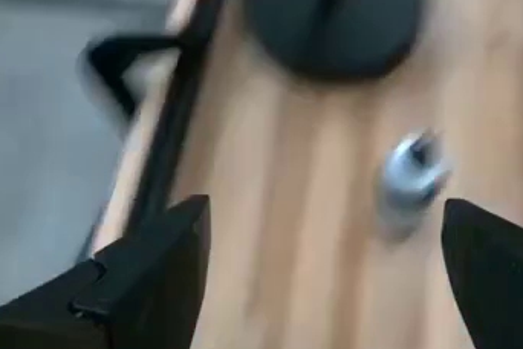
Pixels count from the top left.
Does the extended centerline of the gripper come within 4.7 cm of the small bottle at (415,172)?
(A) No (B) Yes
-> (A) No
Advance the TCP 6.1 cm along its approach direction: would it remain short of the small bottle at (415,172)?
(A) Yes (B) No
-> (A) Yes
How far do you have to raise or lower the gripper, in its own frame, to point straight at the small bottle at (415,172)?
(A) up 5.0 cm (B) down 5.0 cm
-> (B) down 5.0 cm
